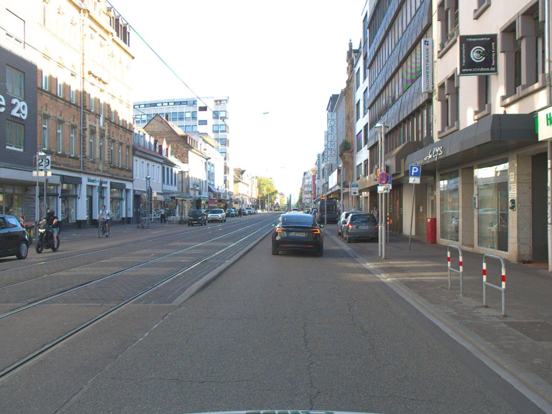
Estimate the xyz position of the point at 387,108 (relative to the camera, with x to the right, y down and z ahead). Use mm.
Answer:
(7856, -6566, 39347)

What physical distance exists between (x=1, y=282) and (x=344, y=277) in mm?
7814

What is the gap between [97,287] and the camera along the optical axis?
443 inches

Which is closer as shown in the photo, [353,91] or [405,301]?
[405,301]

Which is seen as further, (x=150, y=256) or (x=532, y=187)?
(x=150, y=256)

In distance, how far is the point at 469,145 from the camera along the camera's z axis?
16.0m

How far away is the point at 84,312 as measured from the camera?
837cm

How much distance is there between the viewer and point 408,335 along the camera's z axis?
7288 millimetres

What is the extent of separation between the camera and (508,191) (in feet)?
55.1

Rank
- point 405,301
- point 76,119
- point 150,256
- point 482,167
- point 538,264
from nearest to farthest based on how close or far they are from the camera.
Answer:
point 405,301 < point 538,264 < point 150,256 < point 482,167 < point 76,119

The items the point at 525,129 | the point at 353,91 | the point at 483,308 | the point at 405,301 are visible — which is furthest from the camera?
the point at 353,91

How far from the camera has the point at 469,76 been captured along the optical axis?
1797 centimetres

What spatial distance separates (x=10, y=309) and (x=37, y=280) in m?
3.86

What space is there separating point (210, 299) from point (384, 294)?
142 inches

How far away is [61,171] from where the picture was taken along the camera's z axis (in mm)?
39165

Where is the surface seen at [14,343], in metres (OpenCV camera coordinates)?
(-3.05, 1.51, 6.43)

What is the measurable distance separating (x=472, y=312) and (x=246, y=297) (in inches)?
151

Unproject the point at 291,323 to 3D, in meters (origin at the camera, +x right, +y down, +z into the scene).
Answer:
(0.22, 1.57, 7.90)

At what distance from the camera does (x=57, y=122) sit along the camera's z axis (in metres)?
38.5

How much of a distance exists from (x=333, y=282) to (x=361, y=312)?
377 centimetres

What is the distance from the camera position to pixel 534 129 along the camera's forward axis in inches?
554

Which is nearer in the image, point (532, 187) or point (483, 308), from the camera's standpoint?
point (483, 308)

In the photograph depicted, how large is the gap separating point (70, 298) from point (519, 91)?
13.0m
